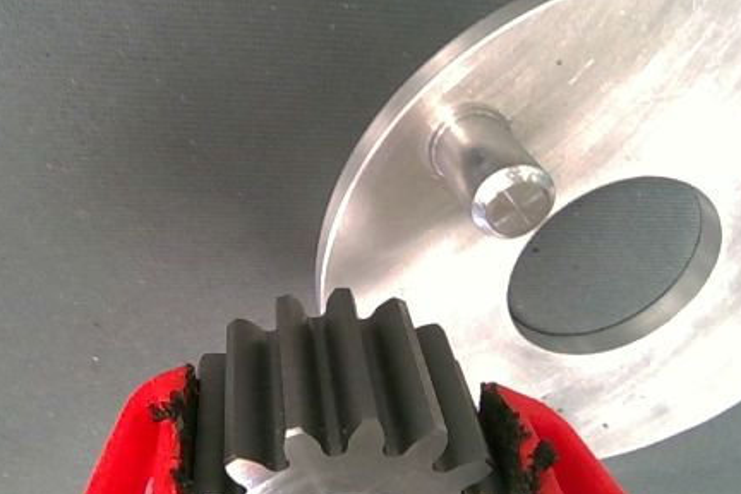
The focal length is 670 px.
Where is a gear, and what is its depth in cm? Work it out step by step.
Location: (343, 479)
Edges: (196, 451), (487, 451)
Apparent size = 487 - 196 = 291 px
True size ≈ 3.6 cm
Distance = focal length · true size / apparent size = 670 · 3.6 / 291 = 8.3 cm
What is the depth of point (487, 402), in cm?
8.9
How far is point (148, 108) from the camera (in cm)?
12.5
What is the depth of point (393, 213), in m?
0.14
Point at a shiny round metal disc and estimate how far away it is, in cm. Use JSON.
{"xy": [664, 67], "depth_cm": 12.4}
